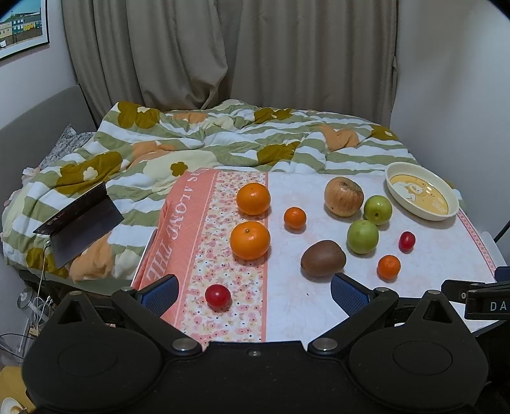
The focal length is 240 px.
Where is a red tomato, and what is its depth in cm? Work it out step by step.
Location: (216, 294)
Edges: (204, 296), (230, 296)
Size in the image = 230 - 204 = 26 px
Real size ~ 3.2 cm
Distance = focal length * real size / size in the image = 240 * 3.2 / 26 = 29.5 cm
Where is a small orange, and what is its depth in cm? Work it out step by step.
Location: (250, 239)
Edges: (229, 240), (270, 240)
Size in the image = 270 - 229 = 41 px
Real size ~ 5.6 cm
Distance = focal length * real size / size in the image = 240 * 5.6 / 41 = 32.8 cm
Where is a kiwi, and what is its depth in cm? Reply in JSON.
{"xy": [323, 259], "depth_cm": 30.5}
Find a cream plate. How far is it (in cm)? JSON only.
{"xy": [418, 190], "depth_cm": 46.4}
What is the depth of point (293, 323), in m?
0.275
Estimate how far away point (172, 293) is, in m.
0.130
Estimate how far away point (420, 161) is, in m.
1.076
